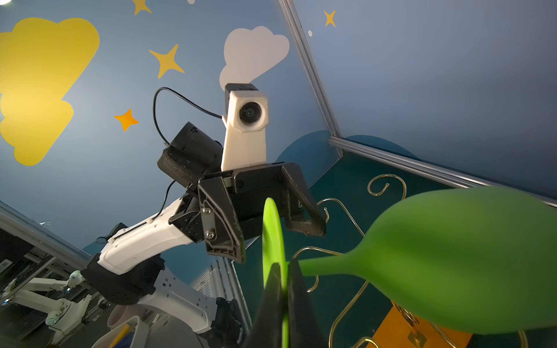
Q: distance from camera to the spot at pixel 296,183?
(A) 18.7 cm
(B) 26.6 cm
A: A
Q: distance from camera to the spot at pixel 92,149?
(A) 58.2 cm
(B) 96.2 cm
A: A
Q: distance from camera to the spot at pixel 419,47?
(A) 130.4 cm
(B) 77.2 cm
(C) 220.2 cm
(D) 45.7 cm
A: D
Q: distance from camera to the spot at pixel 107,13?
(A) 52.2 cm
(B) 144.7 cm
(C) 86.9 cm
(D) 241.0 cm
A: A
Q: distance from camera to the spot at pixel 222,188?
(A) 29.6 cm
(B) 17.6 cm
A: B
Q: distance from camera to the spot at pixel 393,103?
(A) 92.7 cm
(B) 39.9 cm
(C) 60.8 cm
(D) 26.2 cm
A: C
